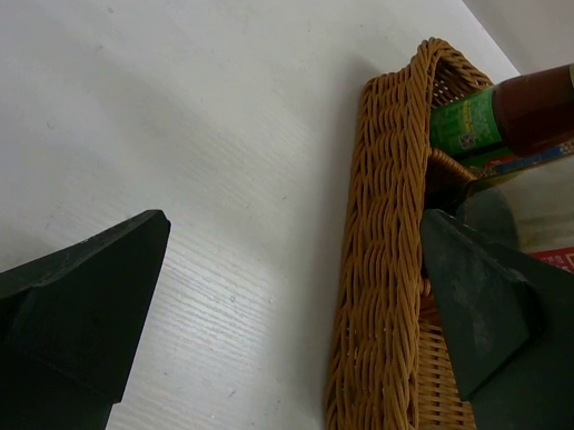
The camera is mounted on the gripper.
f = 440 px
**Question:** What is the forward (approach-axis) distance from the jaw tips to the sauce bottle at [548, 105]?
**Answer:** The axial distance from the jaws to the sauce bottle at [548, 105] is 11.0 centimetres.

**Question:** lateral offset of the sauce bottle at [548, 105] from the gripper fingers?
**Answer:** To line the gripper up with the sauce bottle at [548, 105], it needs to move 14.8 centimetres to the right.

